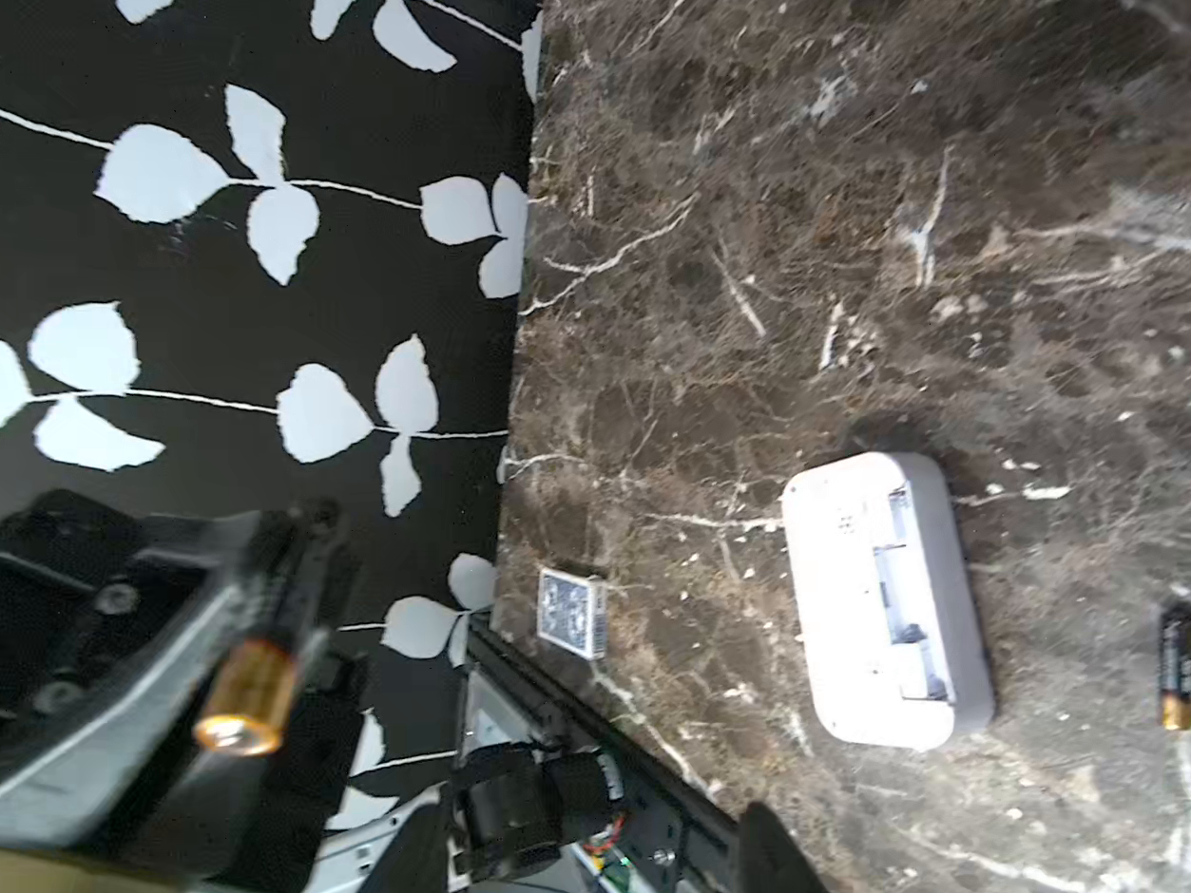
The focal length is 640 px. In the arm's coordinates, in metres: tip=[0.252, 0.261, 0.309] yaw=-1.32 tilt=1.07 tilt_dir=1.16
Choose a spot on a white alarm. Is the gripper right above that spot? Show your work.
White alarm: pixel (882, 602)
Spot straight below the gripper: (1180, 645)
Error right in the picture ~ -0.104 m
Error up in the picture ~ 0.009 m
Picture right, in the arm's axes = (cos(yaw), sin(yaw)) = (cos(-1.32), sin(-1.32)) = (0.248, -0.969)
Picture up, in the arm's axes = (-sin(yaw), cos(yaw)) = (0.969, 0.248)
Move = error right * picture right + error up * picture up = -0.104 * (0.248, -0.969) + 0.009 * (0.969, 0.248) = (-0.017, 0.103) m
Target = tip + move = (0.252, 0.261) + (-0.017, 0.103) = (0.235, 0.364) m
Distance to move = sqrt((-0.017)**2 + 0.103**2) = 0.104 m
Lined up (within 0.02 m)? 0.104 >= 0.02, so no
